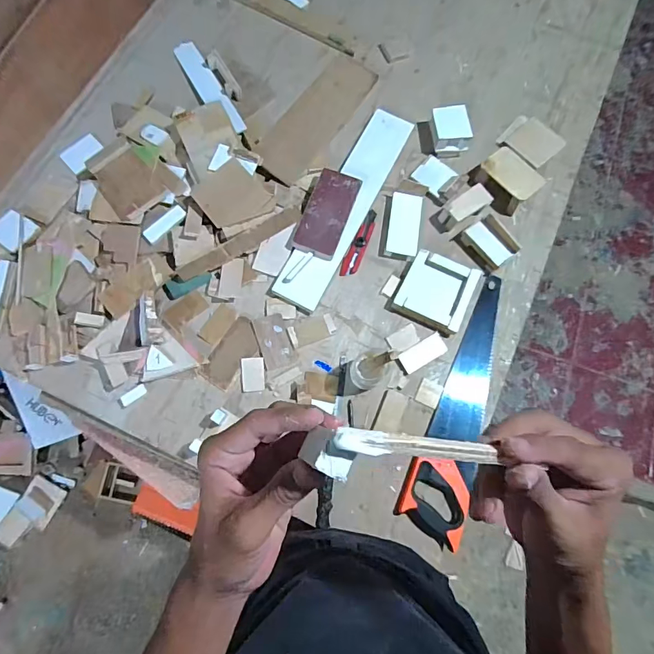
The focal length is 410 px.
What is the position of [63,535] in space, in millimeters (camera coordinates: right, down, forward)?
(-848, 672, 1334)

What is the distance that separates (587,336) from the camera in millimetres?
1431

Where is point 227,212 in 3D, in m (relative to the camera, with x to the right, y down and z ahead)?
(-0.199, -0.231, 0.835)

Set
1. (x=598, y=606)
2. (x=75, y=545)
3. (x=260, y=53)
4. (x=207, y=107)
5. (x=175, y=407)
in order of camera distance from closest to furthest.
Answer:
(x=598, y=606) < (x=175, y=407) < (x=207, y=107) < (x=260, y=53) < (x=75, y=545)

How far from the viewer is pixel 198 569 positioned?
257 mm

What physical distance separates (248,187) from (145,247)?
24.2cm

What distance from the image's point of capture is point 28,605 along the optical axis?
128.2cm

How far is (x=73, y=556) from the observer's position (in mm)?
1329

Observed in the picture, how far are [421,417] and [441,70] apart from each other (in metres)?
0.83

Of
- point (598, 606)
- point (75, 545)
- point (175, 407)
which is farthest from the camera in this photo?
point (75, 545)

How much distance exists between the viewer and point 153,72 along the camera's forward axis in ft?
3.24

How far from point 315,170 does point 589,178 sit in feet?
4.06

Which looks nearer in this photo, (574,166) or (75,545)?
(574,166)

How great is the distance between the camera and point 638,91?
1.69 metres

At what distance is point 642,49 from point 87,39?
2.13 meters

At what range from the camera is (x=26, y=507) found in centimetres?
132.3

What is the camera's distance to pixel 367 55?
3.335 feet

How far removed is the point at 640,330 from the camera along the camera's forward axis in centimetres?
142.5

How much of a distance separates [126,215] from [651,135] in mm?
1950

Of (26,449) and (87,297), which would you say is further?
(26,449)

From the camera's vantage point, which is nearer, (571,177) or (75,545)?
(571,177)

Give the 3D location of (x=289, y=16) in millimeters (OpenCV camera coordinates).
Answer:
(-92, -774, 1032)

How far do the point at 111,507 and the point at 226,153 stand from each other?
3.932 ft
